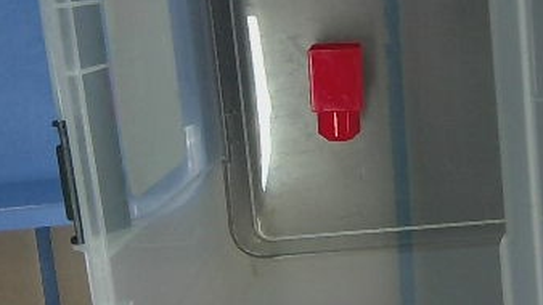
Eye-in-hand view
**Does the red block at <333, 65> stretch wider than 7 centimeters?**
no

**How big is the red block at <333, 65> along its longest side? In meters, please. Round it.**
I'd say 0.06 meters.

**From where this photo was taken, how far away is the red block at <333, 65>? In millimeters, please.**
Somewhere near 430 millimeters.

